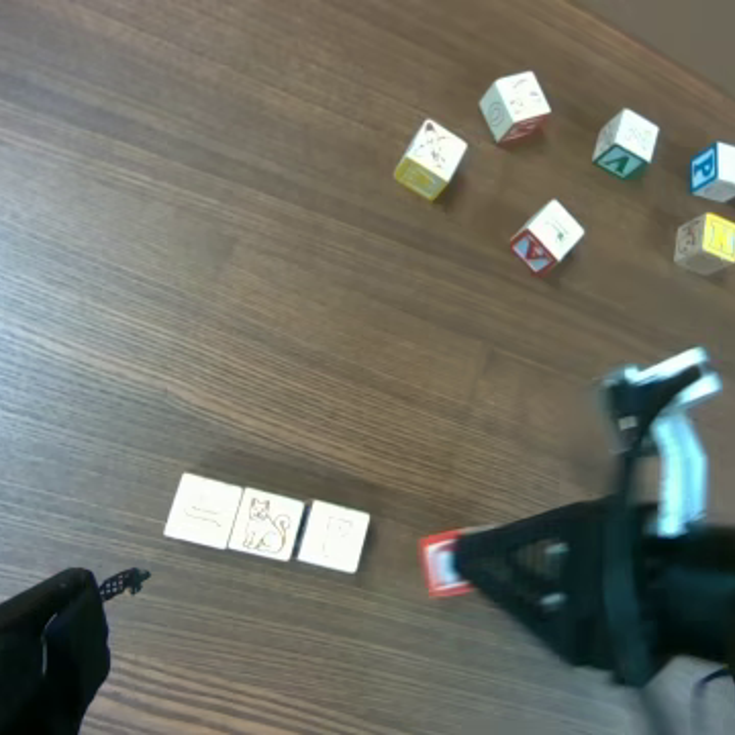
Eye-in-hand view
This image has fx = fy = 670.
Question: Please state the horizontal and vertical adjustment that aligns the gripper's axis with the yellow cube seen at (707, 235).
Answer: Go 18.9cm right and 4.5cm down.

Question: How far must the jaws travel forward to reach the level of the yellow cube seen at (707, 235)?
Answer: Approx. 37.6cm.

